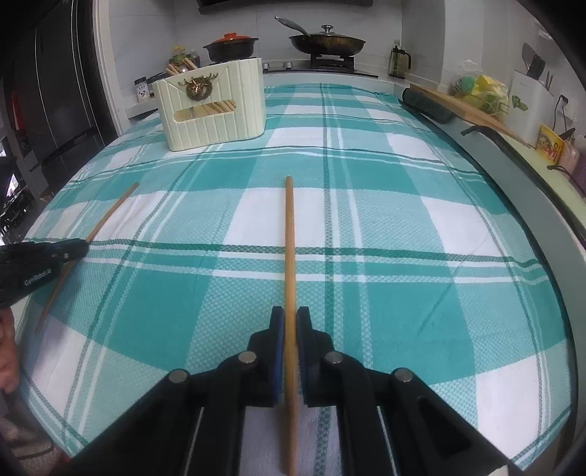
What distance separates the surface at <173, 171> from the camera?
0.248 m.
What's the range from the camera to the surface at <202, 129>?
0.273 m.
Say the depth of the surface at <217, 284>.
0.142 m.
Tell me the distance from the viewpoint to the surface at <202, 155>.
0.271 m.
